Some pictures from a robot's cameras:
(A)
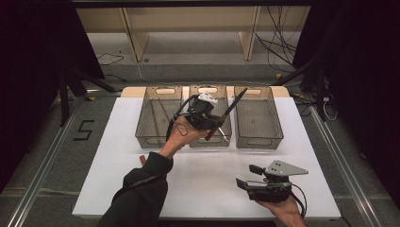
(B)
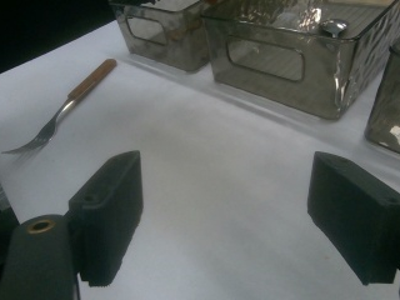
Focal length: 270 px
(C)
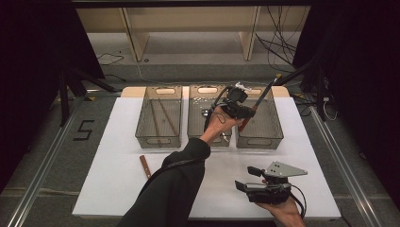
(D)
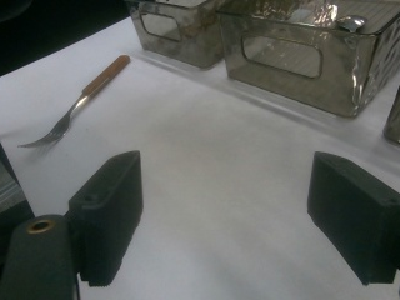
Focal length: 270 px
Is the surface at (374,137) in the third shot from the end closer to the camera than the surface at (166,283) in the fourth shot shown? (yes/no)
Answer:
No
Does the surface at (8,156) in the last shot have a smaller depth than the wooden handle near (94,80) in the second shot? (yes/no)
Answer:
Yes
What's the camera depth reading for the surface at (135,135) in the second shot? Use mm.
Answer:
282
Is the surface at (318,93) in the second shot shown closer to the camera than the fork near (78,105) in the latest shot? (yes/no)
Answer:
Yes
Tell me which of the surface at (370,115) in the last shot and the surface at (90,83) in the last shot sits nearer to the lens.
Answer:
surface at (370,115) in the last shot
